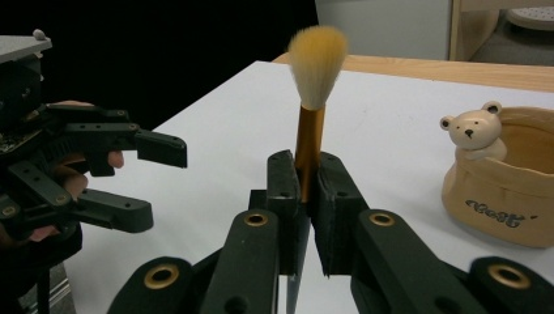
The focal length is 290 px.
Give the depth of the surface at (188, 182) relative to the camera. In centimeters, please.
roughly 39.2 cm
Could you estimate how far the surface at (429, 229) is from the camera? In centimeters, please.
roughly 23.8 cm
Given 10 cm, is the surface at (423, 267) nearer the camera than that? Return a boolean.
true
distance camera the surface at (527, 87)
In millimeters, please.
roughly 357 mm
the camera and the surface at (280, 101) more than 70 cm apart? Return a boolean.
false
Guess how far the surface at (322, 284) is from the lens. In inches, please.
roughly 9.1 in
